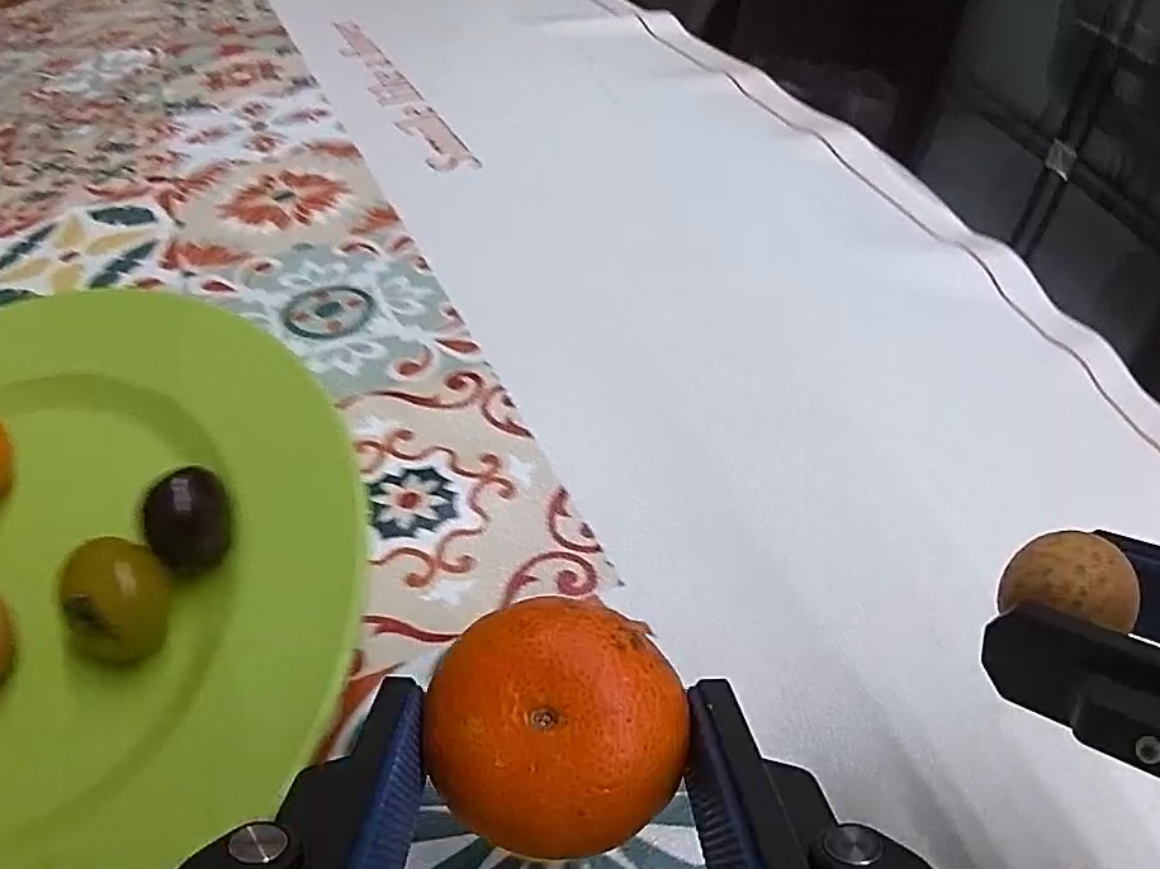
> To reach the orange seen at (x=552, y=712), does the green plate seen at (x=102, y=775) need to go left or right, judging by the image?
right
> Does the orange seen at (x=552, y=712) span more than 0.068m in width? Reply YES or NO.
NO
